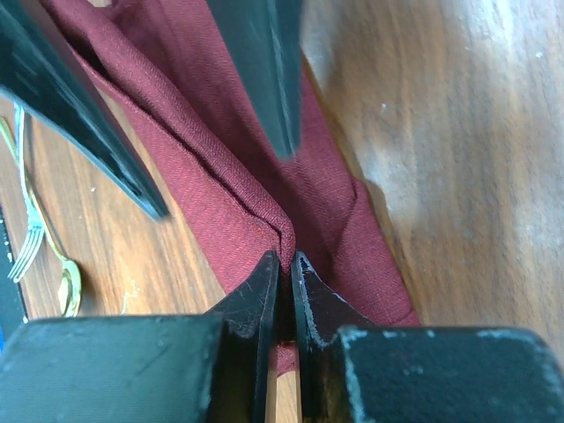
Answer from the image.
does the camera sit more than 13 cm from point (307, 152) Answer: yes
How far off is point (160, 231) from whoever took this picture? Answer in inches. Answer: The z-distance from the camera to point (160, 231) is 9.3 in.
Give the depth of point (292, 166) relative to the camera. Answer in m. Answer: Along the camera's viewing axis, point (292, 166) is 0.166 m out.
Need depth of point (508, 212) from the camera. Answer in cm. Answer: Along the camera's viewing axis, point (508, 212) is 13.7 cm out.
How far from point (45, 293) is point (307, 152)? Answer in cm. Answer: In the real scene, point (307, 152) and point (45, 293) are separated by 30.3 cm, point to point.
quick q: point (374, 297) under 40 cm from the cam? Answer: yes
